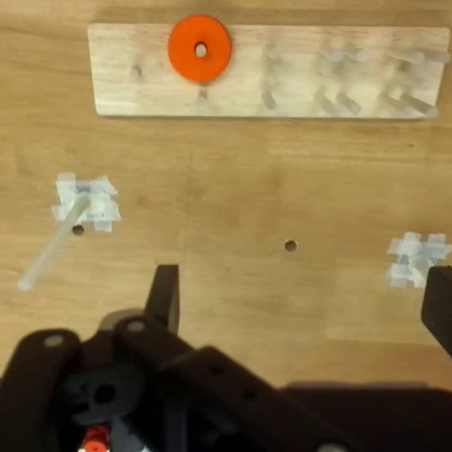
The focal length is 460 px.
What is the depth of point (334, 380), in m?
0.401
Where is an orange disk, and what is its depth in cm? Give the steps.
Pixel: (184, 59)
Edge pixels: (170, 34), (228, 63)
Size in pixels = sqrt((228 - 170)^2 + (63 - 34)^2) = 65 px
Actual size ≈ 3.7 cm
Distance = focal length * actual size / size in pixels = 460 * 3.7 / 65 = 26.2 cm
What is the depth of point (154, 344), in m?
0.107
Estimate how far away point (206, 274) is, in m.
0.356
